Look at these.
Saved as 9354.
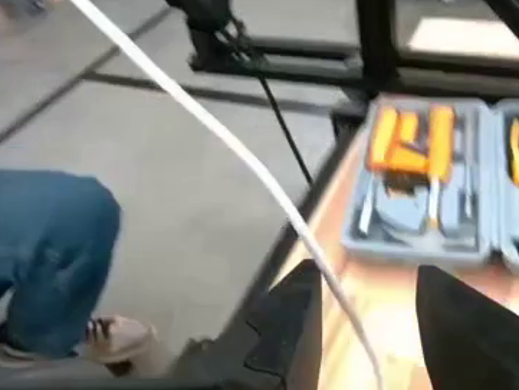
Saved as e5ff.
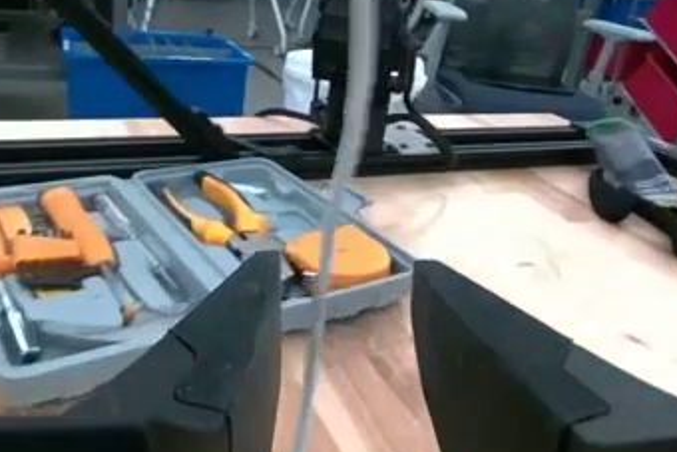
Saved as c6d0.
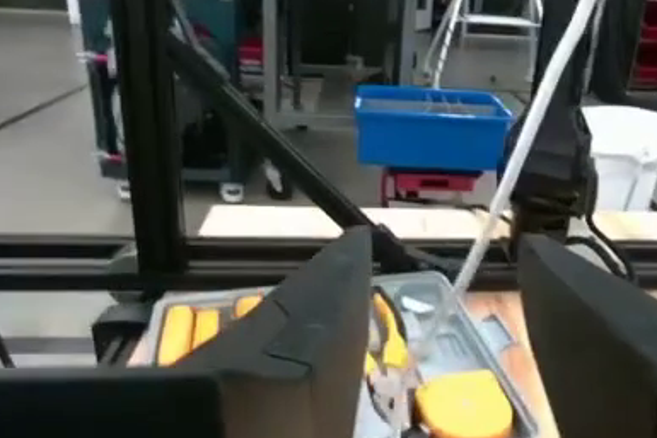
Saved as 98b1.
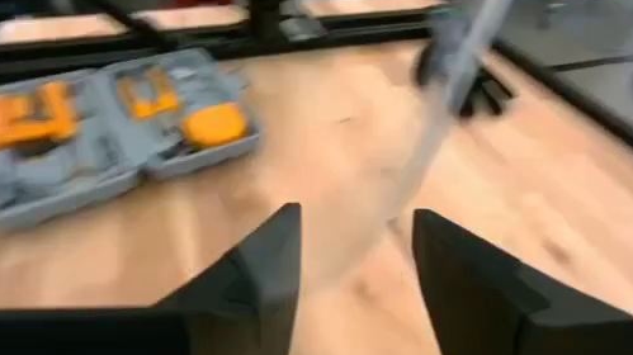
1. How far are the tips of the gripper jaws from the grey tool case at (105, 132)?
approx 38 cm
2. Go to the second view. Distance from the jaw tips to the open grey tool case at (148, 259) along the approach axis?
24 cm or so.
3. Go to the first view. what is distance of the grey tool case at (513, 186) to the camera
Around 40 cm.
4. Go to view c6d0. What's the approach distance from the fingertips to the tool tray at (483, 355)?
24 cm more.
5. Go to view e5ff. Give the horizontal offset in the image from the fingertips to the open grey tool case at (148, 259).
Should be 9 cm to the left.
